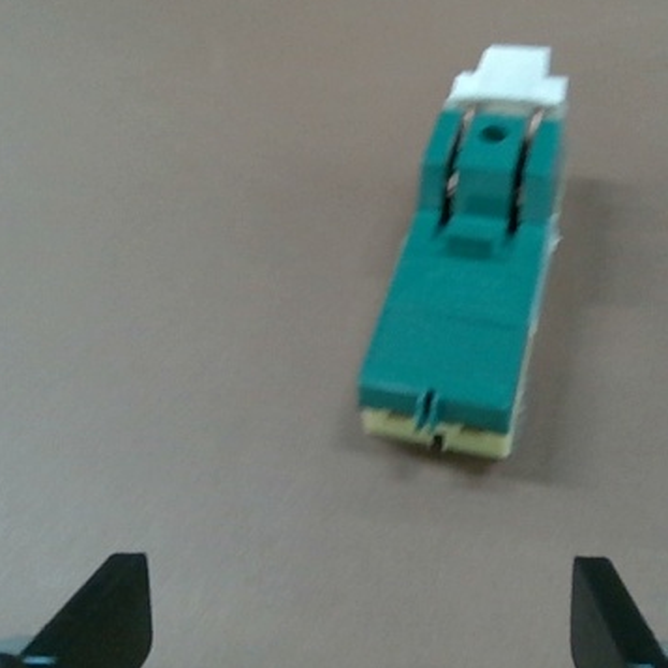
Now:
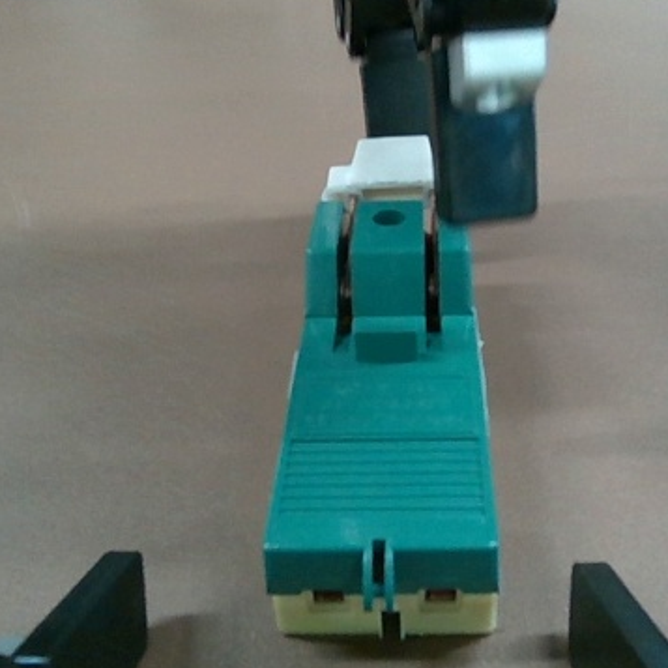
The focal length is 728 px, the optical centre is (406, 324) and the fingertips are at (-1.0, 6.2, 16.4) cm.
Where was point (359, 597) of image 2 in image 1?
[413, 423]
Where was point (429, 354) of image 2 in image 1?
[501, 255]
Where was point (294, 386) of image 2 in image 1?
[399, 265]
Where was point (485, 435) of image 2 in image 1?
[528, 325]
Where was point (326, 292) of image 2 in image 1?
[434, 191]
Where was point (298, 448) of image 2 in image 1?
[391, 315]
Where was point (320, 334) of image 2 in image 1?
[425, 225]
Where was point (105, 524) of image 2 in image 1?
[262, 335]
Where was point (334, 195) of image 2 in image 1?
[456, 103]
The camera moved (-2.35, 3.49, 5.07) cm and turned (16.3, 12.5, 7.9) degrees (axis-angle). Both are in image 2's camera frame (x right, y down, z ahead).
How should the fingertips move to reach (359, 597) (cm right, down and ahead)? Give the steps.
In image 1: (413, 423)
Lens distortion: small
Without the rotation = (413, 423) rotated by (-16.3, -12.5, -7.9) degrees = (276, 663)
Parallax in x = 276 − 359 = -83 px
Pixels from centre = 276 − 406 = -130 px
Depth = (focal length × move right − pixels from centre × move ahead) / parallax = (728 × (-2.35) − (-130) × 5.07) / (-83) = (-1710.8 − (-659.1)) / (-83) = -1051.7 / (-83) = 12.7 cm
Right of the camera = (x − centre x) × depth / focal length = (359 − 406) × 12.7 / 728 = -0.8 cm
Down from the camera = (y − centre y) × depth / focal length = (597 − 324) × 12.7 / 728 = 4.8 cm
From the fingertips = (right, down, depth) − fingertips = (-0.8, 4.8, 12.7) − (-1.0, 6.2, 16.4) = (0.2, -1.4, -3.7) cm
Between the fingers? maybe
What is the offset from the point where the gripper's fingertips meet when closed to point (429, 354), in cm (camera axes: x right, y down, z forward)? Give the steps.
In image 1: (501, 255)
Lens distortion: small
Without the rotation = (501, 255) rotated by (-16.3, -12.5, -7.9) degrees = (345, 463)
Parallax in y = 463 − 354 = 109 px
Pixels from centre = 463 − 324 = 139 px
Depth = (focal length × move down − pixels from centre × move ahead) / parallax = (728 × 3.49 − 139 × 5.07) / 109 = (2540.72 − 704.73) / 109 = 1835.99 / 109 = 16.8 cm
Right of the camera = (x − centre x) × depth / focal length = (429 − 406) × 16.8 / 728 = 0.5 cm
Down from the camera = (y − centre y) × depth / focal length = (354 − 324) × 16.8 / 728 = 0.7 cm
From the fingertips = (right, down, depth) − fingertips = (0.5, 0.7, 16.8) − (-1.0, 6.2, 16.4) = (1.5, -5.5, 0.4) cm
Between the fingers? no
